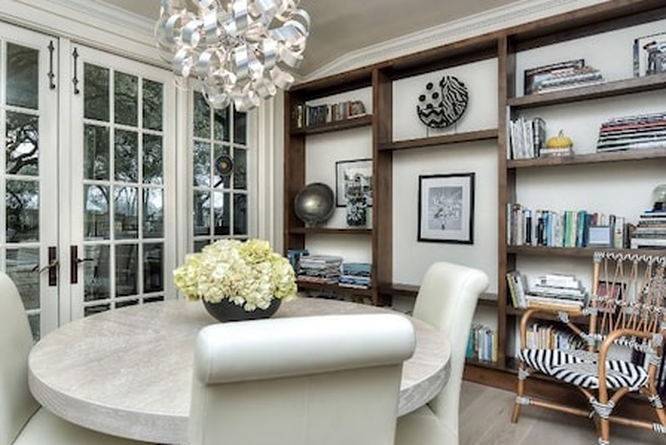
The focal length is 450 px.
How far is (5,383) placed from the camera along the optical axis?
1.20 meters

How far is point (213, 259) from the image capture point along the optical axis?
1489 millimetres

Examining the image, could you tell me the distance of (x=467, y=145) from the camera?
346cm

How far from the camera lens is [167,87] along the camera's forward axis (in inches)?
127

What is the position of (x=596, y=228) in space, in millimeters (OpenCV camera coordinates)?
(1513, 40, 2838)

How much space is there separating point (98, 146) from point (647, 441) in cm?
354

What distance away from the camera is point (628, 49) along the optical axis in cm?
294

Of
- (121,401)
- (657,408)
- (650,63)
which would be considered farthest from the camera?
(650,63)

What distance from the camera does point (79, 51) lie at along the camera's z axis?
274 centimetres

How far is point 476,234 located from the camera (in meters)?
3.40

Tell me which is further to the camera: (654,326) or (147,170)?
(147,170)

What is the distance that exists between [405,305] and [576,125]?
5.61 ft

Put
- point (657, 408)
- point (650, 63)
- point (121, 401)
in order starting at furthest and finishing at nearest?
point (650, 63)
point (657, 408)
point (121, 401)

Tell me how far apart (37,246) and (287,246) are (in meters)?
2.05

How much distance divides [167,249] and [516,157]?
96.5 inches

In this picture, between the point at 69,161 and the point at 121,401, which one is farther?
the point at 69,161

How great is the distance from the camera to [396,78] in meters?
3.78

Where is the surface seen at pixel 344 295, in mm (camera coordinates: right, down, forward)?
(79, 622, 3865)

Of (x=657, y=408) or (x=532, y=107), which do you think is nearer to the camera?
(x=657, y=408)

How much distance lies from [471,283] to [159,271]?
234 centimetres

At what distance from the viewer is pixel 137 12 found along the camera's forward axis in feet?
9.76

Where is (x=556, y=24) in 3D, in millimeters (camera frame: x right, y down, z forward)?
(1335, -1195, 2964)

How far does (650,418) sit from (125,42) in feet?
12.7
